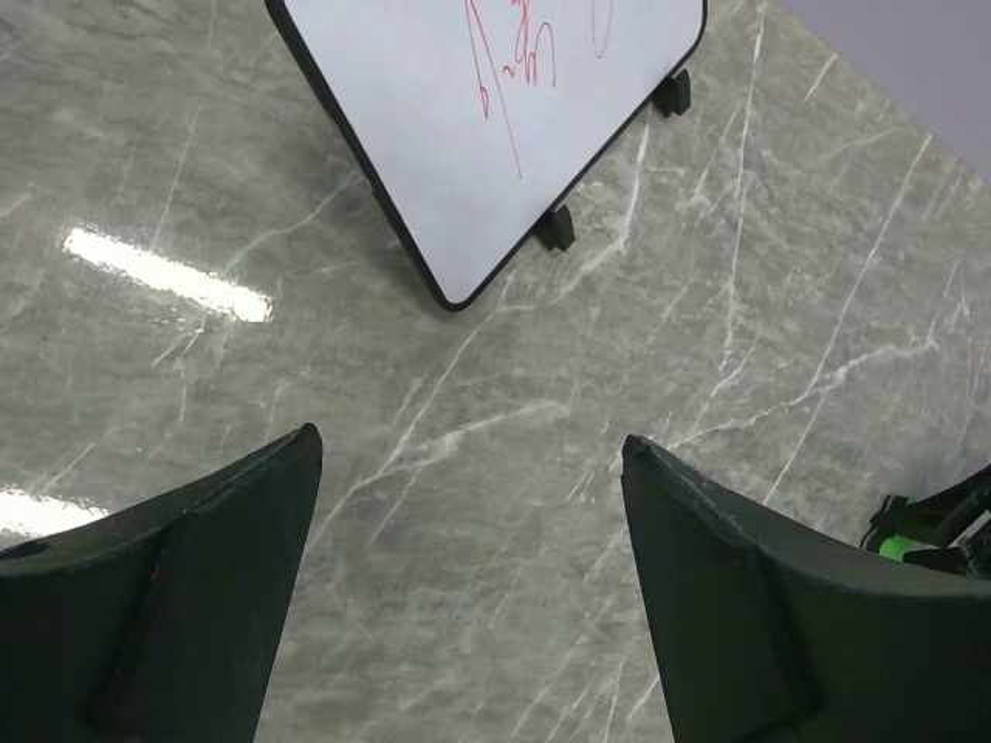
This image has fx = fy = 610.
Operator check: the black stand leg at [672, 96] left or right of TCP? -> Right.
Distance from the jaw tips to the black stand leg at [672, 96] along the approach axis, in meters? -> 0.359 m.
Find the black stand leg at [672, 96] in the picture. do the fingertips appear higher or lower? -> Lower.
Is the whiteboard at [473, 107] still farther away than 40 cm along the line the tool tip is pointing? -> No.
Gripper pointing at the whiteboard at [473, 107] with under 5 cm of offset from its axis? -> Yes.
